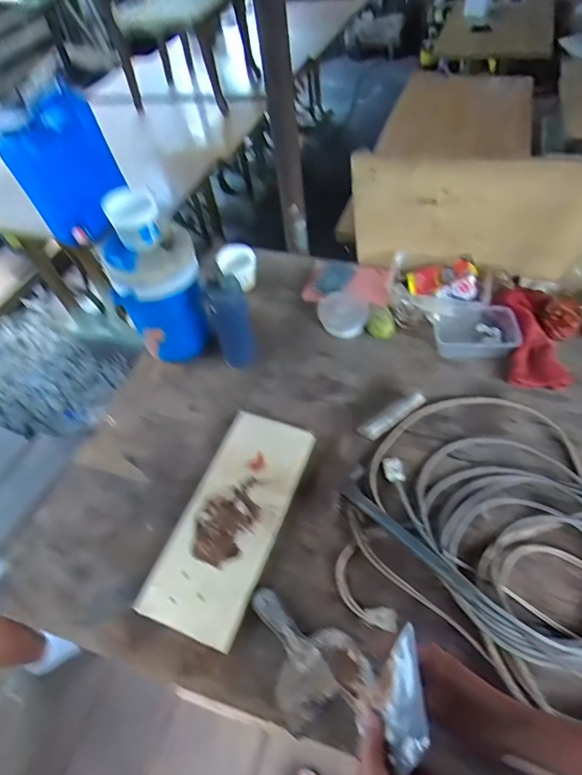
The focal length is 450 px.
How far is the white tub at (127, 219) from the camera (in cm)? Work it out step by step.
Edge pixels: (132, 187), (132, 251)
True span ≈ 11.6 cm
Apparent span = 251 - 187 = 64 px
Distance from the camera = focal length · true span / apparent span = 450 · 11.6 / 64 = 81.6 cm
